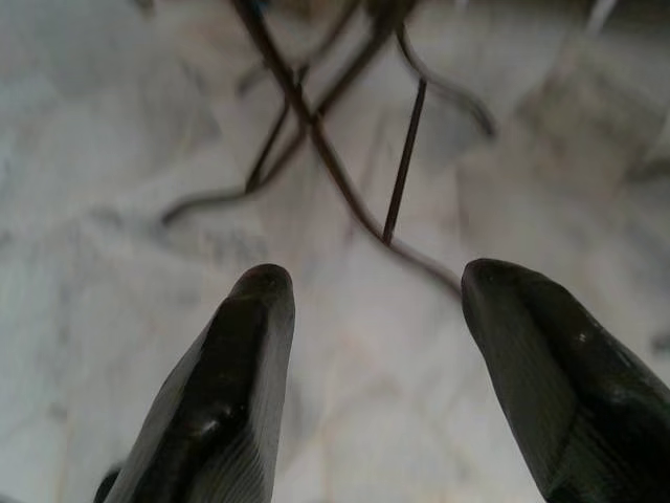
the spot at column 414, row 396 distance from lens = 0.681 meters
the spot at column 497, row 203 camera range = 0.868 meters
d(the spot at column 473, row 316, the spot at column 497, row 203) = 0.834 meters
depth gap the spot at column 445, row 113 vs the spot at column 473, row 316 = 0.888 meters
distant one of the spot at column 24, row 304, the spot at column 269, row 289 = The spot at column 24, row 304
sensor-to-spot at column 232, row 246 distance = 0.819 meters
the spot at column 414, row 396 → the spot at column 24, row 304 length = 0.718 meters
